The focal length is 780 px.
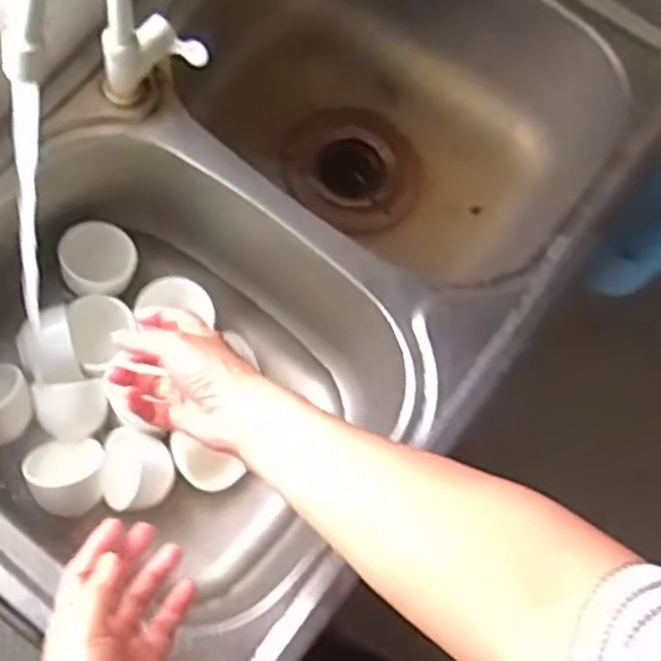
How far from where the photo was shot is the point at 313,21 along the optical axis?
3.089ft

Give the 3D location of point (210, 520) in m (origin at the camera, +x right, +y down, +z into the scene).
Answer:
(-0.122, 0.192, 0.762)

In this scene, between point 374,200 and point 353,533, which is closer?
point 353,533

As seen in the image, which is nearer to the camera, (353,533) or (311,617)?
(353,533)

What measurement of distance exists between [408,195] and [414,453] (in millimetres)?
599

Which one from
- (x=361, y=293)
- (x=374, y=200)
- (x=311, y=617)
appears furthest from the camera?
(x=374, y=200)

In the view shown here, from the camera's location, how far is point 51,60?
27.21 inches

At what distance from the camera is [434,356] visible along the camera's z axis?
69.1 cm

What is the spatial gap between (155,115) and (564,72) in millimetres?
432

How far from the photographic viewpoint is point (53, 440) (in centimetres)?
73.0

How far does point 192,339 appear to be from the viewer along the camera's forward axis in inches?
19.99

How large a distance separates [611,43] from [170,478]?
0.601 m

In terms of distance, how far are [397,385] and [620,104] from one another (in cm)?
39.3

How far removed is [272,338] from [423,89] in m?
0.363

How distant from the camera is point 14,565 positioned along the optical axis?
550 mm

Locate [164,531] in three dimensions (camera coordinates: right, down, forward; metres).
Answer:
(-0.171, 0.207, 0.770)

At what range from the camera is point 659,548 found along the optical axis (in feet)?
5.265

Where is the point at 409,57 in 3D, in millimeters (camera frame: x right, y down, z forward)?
(81, -309, 959)

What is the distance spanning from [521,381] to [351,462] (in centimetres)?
134.1

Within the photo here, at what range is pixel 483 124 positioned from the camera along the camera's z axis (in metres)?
0.971

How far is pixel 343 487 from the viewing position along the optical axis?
0.427 metres

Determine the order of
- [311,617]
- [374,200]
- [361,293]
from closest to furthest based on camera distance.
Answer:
[311,617], [361,293], [374,200]
